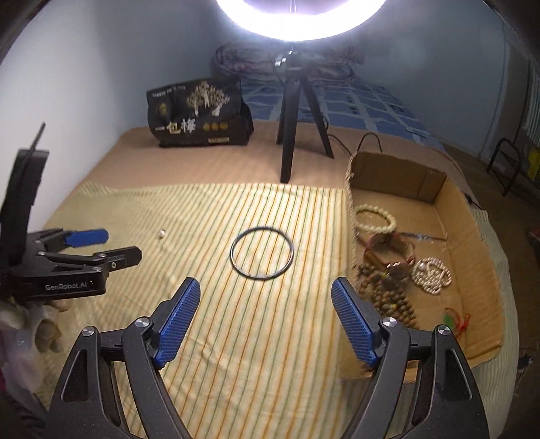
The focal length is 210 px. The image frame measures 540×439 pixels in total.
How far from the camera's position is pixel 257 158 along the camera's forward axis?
1.181 feet

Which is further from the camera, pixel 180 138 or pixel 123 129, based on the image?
pixel 123 129

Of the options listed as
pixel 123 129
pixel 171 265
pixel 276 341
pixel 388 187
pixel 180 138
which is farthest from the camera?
pixel 123 129

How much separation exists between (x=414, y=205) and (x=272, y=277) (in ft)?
0.76

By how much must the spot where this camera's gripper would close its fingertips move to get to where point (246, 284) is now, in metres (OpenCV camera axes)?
(-0.020, 0.023, 0.072)

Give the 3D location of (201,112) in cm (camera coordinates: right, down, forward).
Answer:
(-12.9, -22.3, 35.9)

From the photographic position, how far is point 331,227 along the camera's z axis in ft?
0.79

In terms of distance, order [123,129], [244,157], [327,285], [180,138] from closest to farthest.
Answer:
1. [327,285]
2. [244,157]
3. [180,138]
4. [123,129]

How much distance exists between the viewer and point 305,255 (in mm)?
218

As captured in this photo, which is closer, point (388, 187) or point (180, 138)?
point (388, 187)

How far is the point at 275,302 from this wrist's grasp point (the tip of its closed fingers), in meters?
0.07

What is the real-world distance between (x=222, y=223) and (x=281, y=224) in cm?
7.4

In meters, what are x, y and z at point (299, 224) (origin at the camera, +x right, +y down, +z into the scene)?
(0.040, 0.000, 0.246)

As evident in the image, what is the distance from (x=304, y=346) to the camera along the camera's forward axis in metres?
0.16

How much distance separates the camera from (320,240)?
0.753 ft

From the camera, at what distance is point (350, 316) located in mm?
82

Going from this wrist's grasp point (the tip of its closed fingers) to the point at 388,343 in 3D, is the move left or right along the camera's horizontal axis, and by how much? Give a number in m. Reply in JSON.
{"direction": "right", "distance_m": 0.043}

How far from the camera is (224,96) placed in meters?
0.33

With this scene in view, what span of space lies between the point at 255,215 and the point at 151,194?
188 mm

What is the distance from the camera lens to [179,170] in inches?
13.90

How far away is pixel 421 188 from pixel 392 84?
1.38 metres

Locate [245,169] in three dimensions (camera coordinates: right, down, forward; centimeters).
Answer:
(-3.3, -9.1, 33.8)

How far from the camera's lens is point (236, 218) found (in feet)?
0.85

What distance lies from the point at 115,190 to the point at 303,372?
423 mm

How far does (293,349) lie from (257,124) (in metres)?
0.47

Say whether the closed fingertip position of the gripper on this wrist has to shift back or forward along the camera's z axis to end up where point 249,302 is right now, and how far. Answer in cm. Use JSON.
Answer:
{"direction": "forward", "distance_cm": 5.8}

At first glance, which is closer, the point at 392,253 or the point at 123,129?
the point at 392,253
